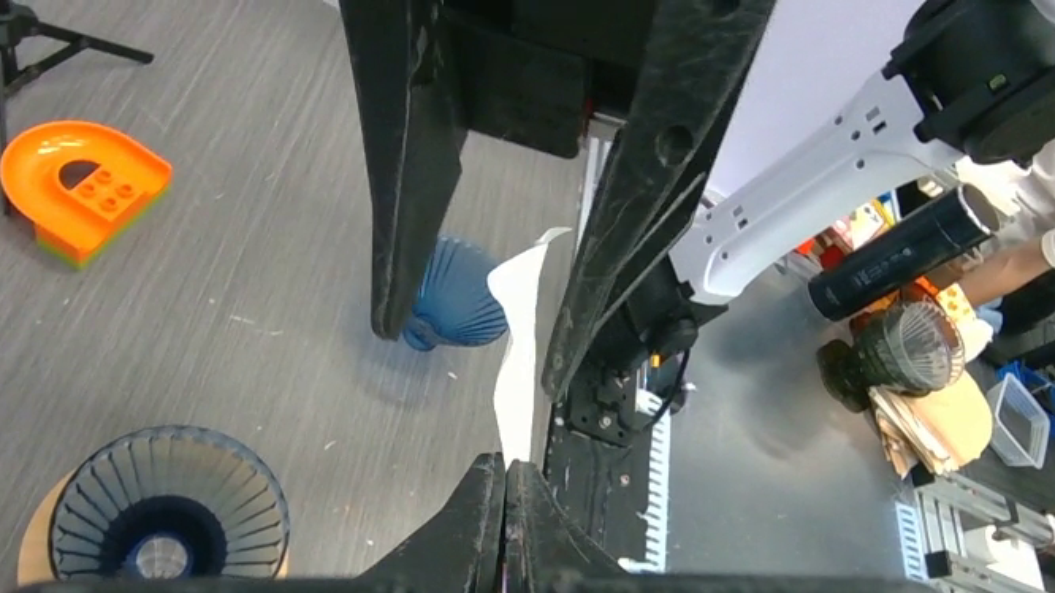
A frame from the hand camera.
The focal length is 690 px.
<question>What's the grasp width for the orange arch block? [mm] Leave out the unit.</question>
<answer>87</answer>
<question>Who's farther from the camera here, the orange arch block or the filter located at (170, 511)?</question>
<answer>orange arch block</answer>
